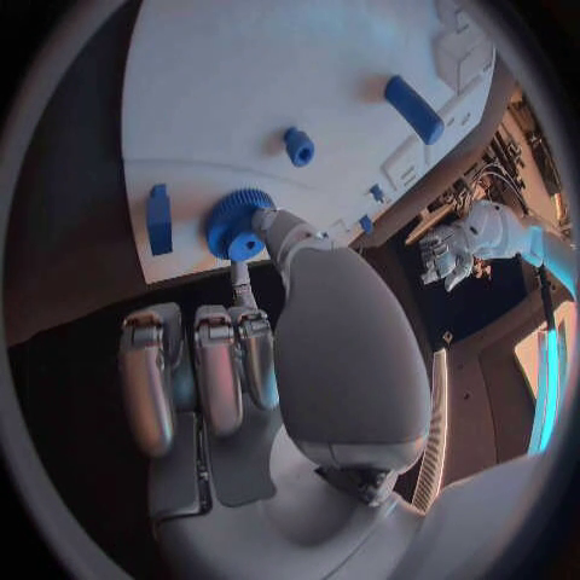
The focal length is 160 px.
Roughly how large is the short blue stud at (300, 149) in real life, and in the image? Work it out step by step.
Real span ~ 1.8 cm
Edges: (290, 128), (307, 163)
Apparent span = sqrt((307 - 290)**2 + (163 - 128)**2) = 39 px
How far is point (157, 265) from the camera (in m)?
0.115
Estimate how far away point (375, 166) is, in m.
0.143
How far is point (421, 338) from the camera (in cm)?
157.3
